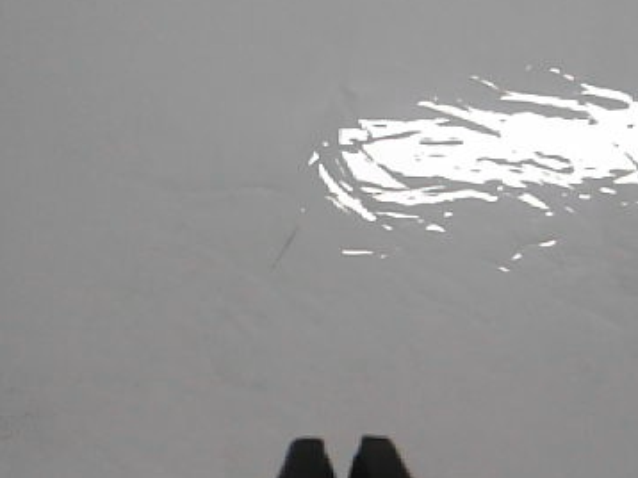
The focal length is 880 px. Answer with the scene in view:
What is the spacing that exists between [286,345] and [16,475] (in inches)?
3.44

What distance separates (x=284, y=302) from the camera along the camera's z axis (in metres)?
0.282

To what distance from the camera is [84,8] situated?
32.9 cm

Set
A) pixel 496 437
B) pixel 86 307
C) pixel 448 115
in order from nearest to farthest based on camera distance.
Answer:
pixel 496 437 < pixel 86 307 < pixel 448 115

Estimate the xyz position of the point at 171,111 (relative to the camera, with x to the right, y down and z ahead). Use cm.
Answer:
(-5.2, -4.5, 31.1)

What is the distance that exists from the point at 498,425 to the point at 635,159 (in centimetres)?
10.8

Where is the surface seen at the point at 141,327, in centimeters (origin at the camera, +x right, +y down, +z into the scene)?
(-5.6, 2.8, 28.0)

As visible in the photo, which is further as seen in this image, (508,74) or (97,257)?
(508,74)

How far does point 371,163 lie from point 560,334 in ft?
0.281

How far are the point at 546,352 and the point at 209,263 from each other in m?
0.111

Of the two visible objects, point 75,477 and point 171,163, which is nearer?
point 75,477

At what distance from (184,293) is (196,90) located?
0.253 ft

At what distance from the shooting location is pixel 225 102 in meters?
0.313

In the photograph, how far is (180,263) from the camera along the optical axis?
0.289m

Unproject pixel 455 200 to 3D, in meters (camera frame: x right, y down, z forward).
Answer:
(0.046, -0.013, 0.297)

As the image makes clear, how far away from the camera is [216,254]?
289mm

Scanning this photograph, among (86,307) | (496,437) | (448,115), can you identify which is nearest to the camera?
(496,437)

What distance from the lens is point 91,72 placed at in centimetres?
31.9

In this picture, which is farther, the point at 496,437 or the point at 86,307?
the point at 86,307

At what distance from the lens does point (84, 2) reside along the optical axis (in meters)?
0.330

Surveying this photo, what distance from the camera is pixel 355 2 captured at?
330mm

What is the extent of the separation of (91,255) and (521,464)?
151 mm

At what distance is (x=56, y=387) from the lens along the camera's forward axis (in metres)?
0.272
